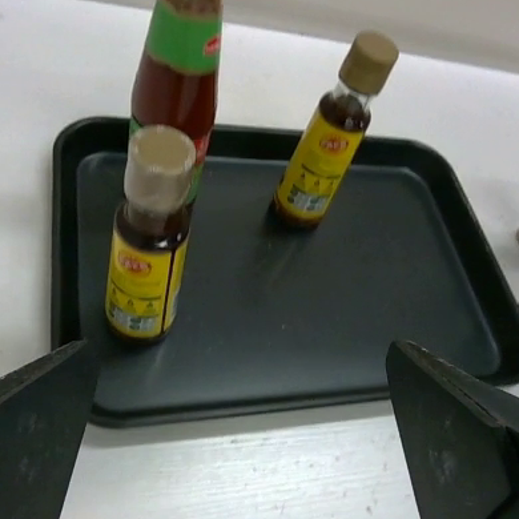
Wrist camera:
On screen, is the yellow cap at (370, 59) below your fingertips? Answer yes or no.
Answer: No.
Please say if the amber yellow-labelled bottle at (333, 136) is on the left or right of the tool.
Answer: Right.
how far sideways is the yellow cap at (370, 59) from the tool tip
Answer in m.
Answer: Right 0.071 meters.
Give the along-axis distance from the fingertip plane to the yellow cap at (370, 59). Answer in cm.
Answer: About 21.2 centimeters.
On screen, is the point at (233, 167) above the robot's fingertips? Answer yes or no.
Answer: Yes.
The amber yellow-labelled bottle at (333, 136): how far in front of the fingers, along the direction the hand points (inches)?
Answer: About 8.5 inches.
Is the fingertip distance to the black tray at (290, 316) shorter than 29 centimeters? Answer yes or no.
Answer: Yes.
